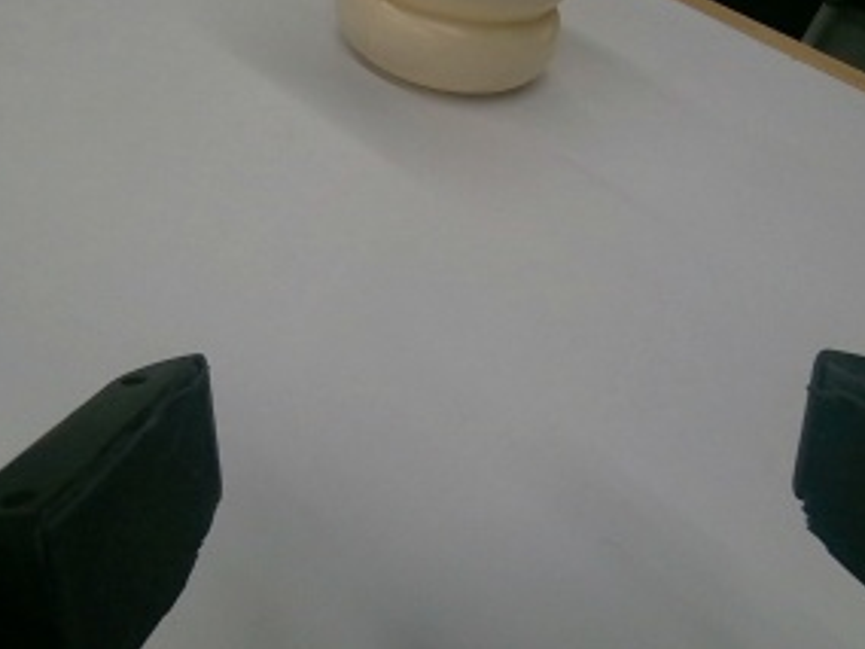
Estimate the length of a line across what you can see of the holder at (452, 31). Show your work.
Real span ≈ 9.3 cm
Edges: (342, 33), (555, 33)
Apparent span = 555 - 342 = 213 px
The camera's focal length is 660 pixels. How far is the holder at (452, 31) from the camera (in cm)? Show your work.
Distance = focal length · real span / apparent span = 660 · 9.3 / 213 = 28.8 cm
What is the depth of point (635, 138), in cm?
29.6
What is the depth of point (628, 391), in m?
0.195
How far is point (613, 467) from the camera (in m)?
0.176
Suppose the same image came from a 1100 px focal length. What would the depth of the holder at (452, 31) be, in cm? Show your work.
Distance = focal length · real span / apparent span = 1100 · 9.3 / 213 = 48.0 cm
